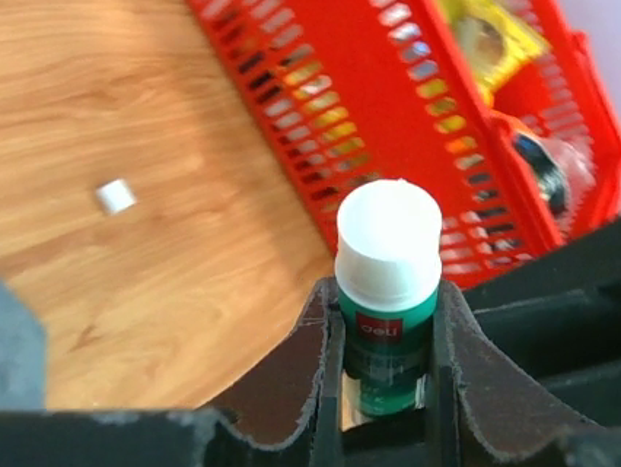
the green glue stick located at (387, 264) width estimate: 1.7 centimetres.
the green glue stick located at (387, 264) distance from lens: 10.2 centimetres.
